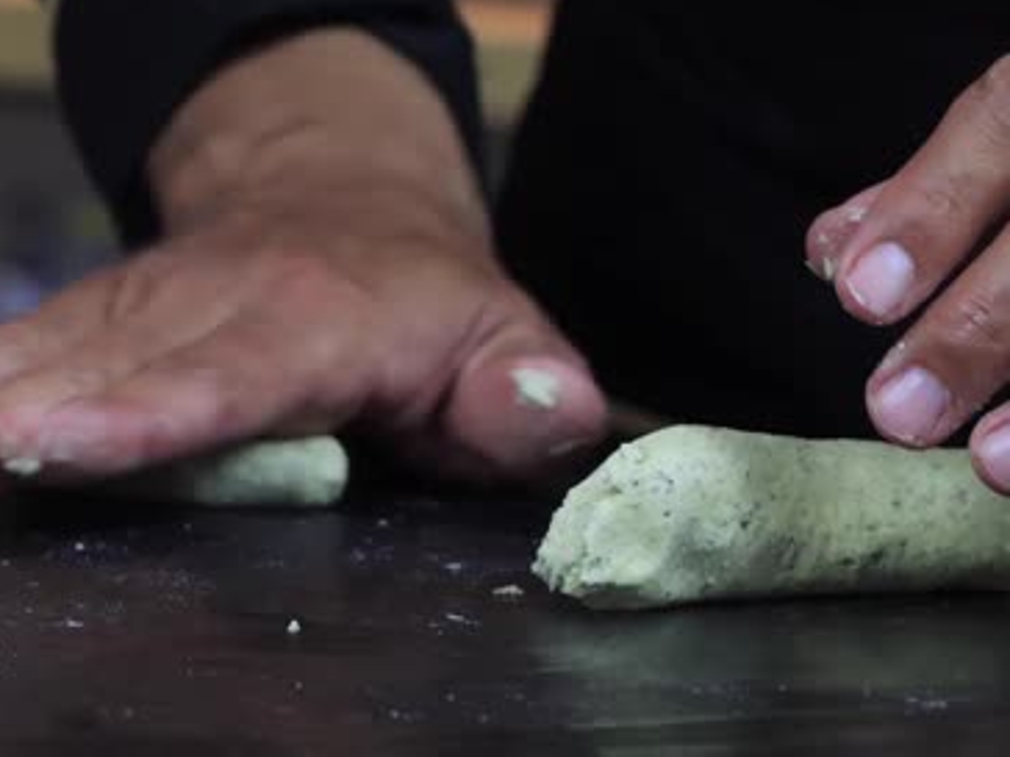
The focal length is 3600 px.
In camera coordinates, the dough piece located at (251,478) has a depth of 35.2 in.
